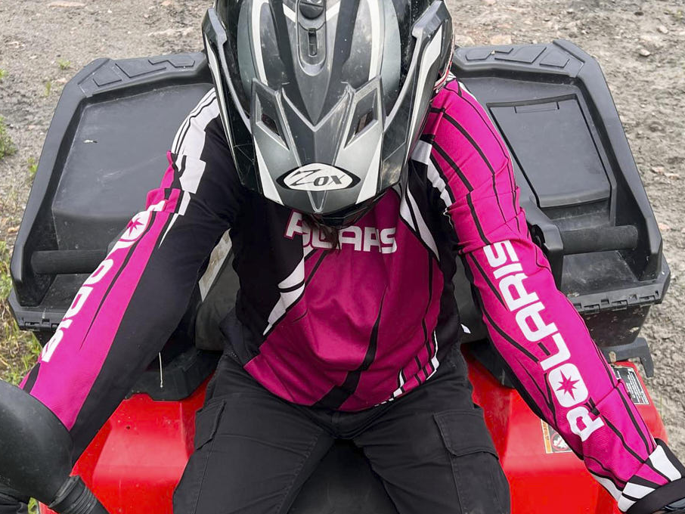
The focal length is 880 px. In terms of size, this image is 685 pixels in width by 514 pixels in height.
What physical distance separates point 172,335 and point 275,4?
928mm

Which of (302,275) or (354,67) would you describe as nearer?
(354,67)

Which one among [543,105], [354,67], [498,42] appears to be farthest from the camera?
[498,42]

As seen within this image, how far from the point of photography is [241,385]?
2320 millimetres

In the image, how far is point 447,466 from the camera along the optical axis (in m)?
2.12

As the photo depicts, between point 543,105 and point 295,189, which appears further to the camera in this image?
point 543,105

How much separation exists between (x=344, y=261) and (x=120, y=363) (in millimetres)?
610

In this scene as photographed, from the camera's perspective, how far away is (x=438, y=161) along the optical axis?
7.15 feet

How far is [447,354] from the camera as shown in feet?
7.83

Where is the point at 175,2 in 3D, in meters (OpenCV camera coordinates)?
(-1.25, -1.90, 6.82)

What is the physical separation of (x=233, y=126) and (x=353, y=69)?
1.02 ft

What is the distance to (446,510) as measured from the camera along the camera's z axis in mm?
2041

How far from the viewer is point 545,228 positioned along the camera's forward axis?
7.66 feet

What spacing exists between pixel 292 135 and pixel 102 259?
78cm

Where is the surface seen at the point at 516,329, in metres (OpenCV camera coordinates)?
(0.40, 0.17, 2.01)

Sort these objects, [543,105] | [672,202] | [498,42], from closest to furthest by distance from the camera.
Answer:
1. [543,105]
2. [672,202]
3. [498,42]

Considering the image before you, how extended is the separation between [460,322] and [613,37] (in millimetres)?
4367

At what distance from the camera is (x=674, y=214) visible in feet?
15.6

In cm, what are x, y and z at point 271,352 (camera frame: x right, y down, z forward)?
(-19, 25, 232)

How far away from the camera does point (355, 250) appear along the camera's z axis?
2215 mm

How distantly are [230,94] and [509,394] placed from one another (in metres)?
1.15

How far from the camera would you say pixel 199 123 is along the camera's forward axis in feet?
7.27

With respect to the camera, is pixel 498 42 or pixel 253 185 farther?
pixel 498 42
